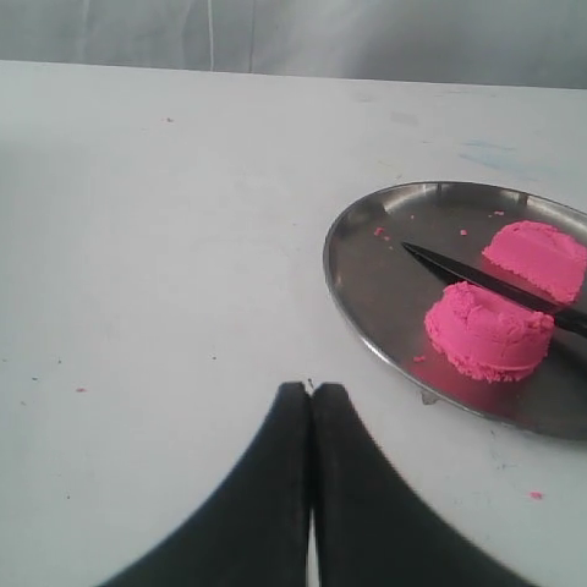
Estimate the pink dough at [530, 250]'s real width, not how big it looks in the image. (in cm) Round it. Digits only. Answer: 7
